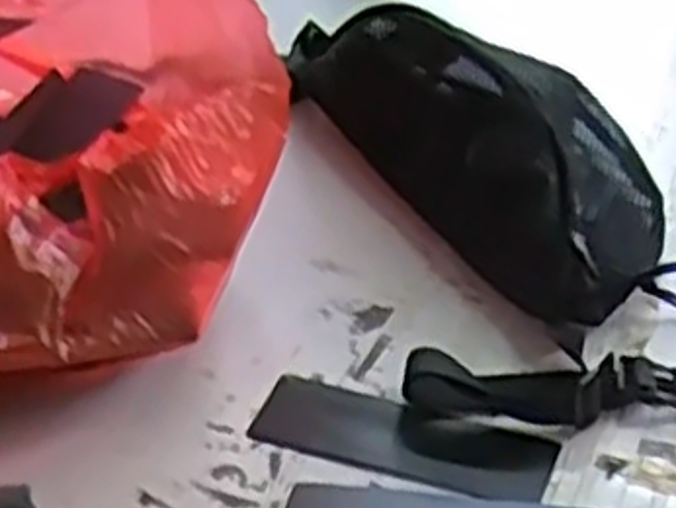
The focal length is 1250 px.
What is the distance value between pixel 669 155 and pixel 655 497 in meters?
0.275

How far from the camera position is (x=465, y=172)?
0.731 metres

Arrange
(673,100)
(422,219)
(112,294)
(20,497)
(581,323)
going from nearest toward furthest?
(20,497), (112,294), (581,323), (422,219), (673,100)

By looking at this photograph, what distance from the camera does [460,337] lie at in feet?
2.201

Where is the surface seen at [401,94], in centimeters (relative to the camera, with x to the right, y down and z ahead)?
(3.9, -9.6, 76.3)

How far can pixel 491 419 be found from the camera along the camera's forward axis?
61.9 cm

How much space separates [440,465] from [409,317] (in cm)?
11.2

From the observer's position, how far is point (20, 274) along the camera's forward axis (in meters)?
0.589

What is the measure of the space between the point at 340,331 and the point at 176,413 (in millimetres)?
99

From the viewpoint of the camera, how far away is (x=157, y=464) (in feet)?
2.001

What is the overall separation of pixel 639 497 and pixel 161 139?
0.285 m

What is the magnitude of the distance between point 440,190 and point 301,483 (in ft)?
0.737

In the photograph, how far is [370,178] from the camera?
2.500 feet

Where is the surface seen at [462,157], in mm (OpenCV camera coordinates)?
(72, -56, 730)

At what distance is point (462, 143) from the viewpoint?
730 mm

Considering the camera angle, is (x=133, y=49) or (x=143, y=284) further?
(x=133, y=49)

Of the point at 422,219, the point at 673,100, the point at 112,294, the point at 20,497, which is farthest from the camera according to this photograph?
the point at 673,100

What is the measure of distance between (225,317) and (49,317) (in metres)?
0.116

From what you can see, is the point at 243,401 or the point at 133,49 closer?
the point at 243,401

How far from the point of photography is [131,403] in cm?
64.5

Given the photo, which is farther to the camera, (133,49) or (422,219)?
(133,49)

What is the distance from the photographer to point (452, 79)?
73.3cm

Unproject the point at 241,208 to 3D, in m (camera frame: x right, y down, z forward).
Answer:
(-0.048, -0.023, 0.640)
